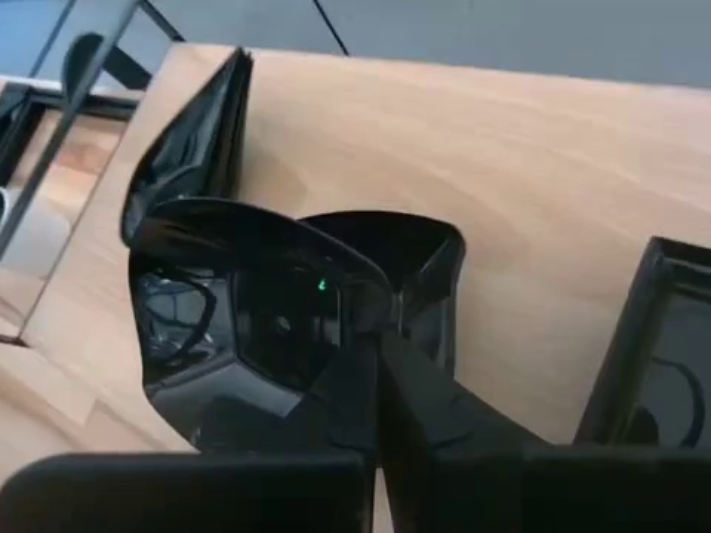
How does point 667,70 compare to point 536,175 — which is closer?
point 536,175

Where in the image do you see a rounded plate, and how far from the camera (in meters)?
(428, 282), 0.141 meters

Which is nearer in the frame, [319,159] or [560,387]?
[560,387]

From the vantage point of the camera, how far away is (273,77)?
24.1 cm

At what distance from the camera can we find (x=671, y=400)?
132 mm

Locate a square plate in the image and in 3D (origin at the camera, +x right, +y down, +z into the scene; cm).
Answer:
(702, 356), at (9.4, 2.4, 13.4)

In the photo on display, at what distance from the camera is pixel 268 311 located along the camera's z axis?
0.13 m

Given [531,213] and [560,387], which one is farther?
[531,213]

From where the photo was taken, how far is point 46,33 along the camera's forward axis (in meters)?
2.46

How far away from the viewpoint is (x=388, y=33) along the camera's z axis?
4.893 ft

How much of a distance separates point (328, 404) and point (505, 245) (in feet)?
0.39

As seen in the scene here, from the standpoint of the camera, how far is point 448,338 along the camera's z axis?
147 mm

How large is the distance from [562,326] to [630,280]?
0.080ft

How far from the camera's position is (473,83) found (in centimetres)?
19.5

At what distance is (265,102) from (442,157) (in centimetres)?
10.0

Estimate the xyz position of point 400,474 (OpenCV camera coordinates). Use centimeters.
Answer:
(0.7, 3.4, 7.9)

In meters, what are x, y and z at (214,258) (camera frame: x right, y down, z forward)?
(-0.039, -0.002, 0.132)

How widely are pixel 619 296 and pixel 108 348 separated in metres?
0.22

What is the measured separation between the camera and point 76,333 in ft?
0.79
